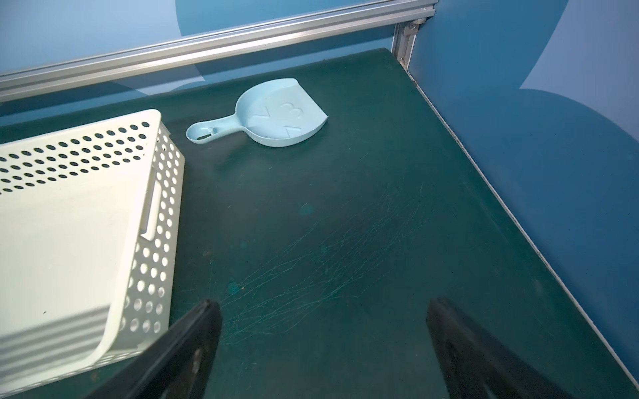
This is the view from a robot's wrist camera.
For the gripper to line up with the pale blue dustpan @ (280,117), what vertical move in the gripper's own frame is needed, in mm?
=> 22 mm up
Going 200 mm along the direction the fingers point: short of the pale blue dustpan @ (280,117) still? Return a boolean.
=> true
How far should the end effector advance along its axis to be level with the basket @ (148,276), in mm?
=> 95 mm
Is the basket @ (148,276) on the gripper's right or left side?
=> left
Tell me the sideways distance I'd have to cover to line up with the pale blue dustpan @ (280,117). Give it in mm.
=> 74 mm left
